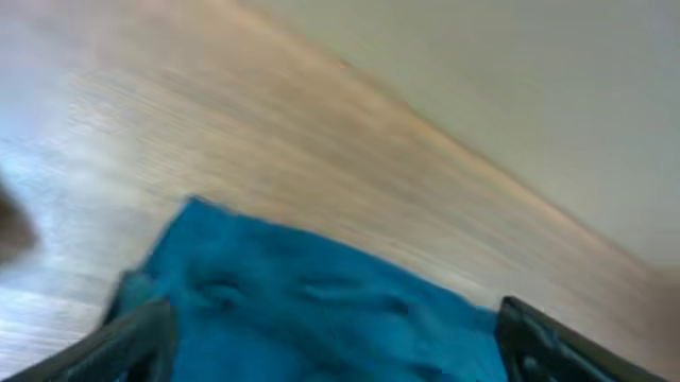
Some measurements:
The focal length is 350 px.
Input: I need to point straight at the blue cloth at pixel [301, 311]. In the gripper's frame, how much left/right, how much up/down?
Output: Shift 0.028 m left and 0.110 m down.
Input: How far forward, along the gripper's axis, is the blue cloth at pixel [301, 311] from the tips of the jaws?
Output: About 0.110 m along the axis.
